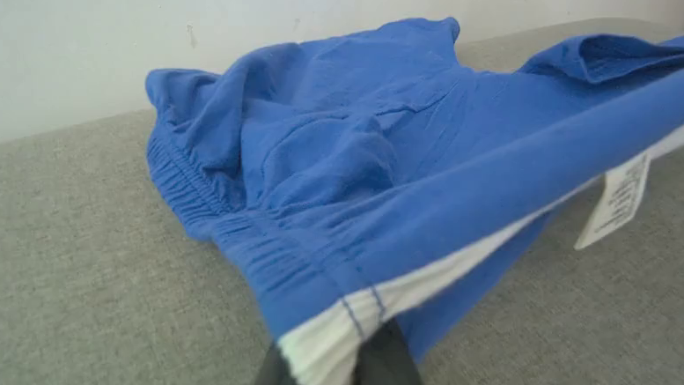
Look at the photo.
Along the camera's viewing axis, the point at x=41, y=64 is 36 cm out.
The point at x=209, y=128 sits 19 cm from the camera.
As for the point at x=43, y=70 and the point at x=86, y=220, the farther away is the point at x=43, y=70.
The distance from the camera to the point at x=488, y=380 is 14 cm.
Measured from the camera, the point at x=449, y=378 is 14 cm away.
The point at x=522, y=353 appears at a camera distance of 15 cm.
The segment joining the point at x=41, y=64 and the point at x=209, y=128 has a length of 27 cm.
